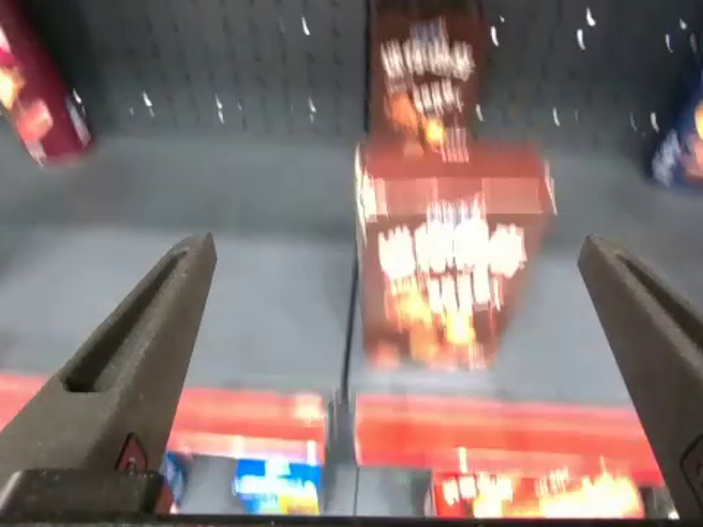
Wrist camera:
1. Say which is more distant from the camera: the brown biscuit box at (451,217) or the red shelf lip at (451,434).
the red shelf lip
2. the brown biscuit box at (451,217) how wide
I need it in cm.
9.9 cm
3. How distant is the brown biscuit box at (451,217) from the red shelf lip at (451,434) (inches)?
6.7 in
